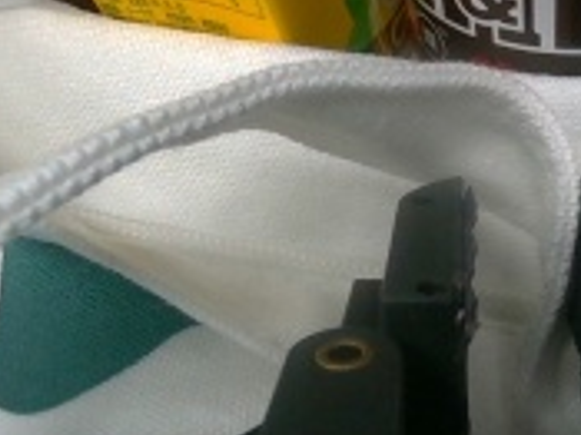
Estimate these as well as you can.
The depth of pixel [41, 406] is 11.8 centimetres.
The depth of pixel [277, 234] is 10.5 centimetres.
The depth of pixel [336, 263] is 10.2 centimetres.
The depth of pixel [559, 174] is 8.4 centimetres.
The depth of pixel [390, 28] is 14.8 centimetres.
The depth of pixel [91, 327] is 12.5 centimetres.
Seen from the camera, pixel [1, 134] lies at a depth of 13.2 centimetres.
